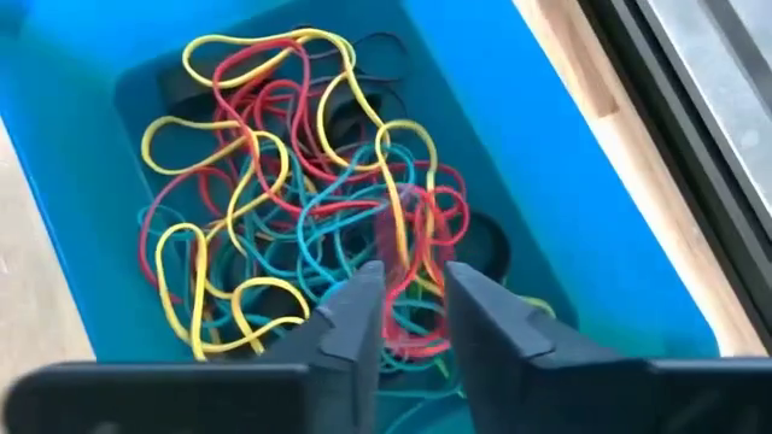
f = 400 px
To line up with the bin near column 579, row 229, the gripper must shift right.
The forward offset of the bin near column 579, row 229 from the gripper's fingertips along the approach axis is 62 millimetres.
